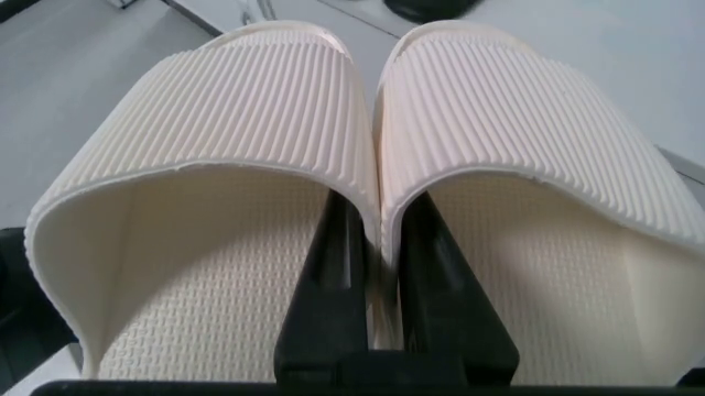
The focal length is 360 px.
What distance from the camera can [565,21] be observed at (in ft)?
0.92

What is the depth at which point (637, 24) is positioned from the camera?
272 mm

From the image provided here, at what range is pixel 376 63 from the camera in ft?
1.24

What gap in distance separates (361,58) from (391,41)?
0.06m

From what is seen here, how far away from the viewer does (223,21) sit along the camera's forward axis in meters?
1.51

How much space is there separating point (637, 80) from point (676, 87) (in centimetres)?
2.3

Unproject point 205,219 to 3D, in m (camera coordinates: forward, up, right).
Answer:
(0.129, -0.008, -0.053)

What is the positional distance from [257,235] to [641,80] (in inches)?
10.93

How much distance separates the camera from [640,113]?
0.23 metres

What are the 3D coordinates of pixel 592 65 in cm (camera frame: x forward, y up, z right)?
(25.7, 9.4, 17.2)

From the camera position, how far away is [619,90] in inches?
9.62

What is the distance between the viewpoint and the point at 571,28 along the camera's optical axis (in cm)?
27.6

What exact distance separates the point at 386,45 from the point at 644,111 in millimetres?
213

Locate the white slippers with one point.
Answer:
(253, 121)

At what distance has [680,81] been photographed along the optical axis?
0.24m
